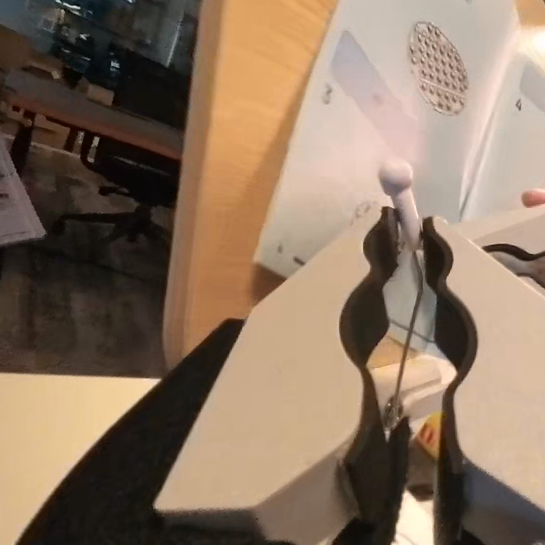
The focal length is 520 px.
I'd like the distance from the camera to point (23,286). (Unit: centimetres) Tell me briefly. It's about 236.1 cm away.
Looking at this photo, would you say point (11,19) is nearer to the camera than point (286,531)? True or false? false
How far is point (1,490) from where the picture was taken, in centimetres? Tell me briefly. It's about 34.0 cm away.
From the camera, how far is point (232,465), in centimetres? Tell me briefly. Looks like 7.3 cm.
